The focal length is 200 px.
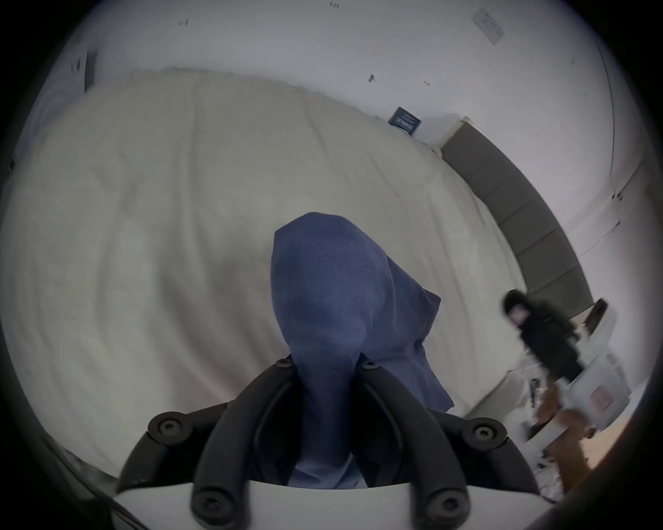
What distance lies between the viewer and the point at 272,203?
8.78 inches

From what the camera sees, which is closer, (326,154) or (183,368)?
(183,368)

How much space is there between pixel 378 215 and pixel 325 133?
0.811 feet

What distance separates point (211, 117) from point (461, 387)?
0.634m

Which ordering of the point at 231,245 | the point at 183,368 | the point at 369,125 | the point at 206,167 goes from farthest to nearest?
the point at 369,125 > the point at 206,167 > the point at 231,245 > the point at 183,368

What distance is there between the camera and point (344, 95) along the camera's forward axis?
2.412 feet

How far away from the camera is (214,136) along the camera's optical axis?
9.04 inches

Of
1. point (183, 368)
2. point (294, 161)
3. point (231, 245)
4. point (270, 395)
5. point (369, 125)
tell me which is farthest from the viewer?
point (369, 125)

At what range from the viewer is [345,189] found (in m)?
0.301

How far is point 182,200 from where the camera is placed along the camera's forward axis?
16.9 centimetres

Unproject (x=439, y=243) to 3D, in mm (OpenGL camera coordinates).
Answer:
(226, 48, -370)

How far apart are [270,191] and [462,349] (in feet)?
1.254

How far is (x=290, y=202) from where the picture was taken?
0.776 ft

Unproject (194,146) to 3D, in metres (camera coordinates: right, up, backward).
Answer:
(-0.200, 0.176, -0.206)

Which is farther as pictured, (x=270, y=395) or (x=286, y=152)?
(x=286, y=152)

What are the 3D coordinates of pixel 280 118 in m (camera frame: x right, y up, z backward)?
(-0.111, 0.319, -0.339)

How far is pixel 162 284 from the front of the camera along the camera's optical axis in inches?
5.15

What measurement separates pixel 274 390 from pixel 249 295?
0.114 meters

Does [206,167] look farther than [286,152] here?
No

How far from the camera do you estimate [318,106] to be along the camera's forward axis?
0.501 meters

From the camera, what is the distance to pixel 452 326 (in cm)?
27.6

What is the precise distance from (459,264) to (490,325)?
0.164 m

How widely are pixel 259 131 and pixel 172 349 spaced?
0.348 meters
